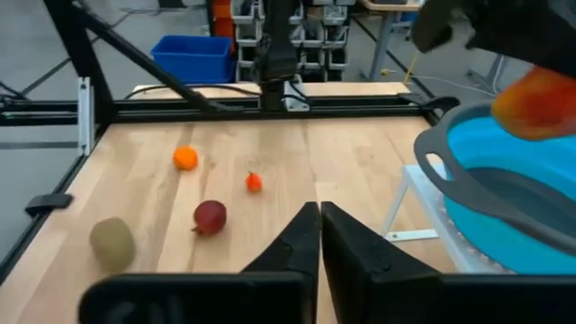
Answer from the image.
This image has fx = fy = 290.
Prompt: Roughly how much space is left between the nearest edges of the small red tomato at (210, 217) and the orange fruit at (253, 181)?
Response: 72 mm

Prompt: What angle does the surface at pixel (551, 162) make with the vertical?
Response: 26°

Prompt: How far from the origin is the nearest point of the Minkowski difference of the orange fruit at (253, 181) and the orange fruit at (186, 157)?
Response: 106 mm

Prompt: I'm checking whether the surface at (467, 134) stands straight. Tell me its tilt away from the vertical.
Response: 33°

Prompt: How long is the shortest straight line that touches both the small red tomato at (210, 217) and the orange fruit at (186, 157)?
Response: 126 mm

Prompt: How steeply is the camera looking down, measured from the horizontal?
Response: 41°

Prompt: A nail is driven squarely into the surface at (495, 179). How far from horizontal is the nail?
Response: 85°

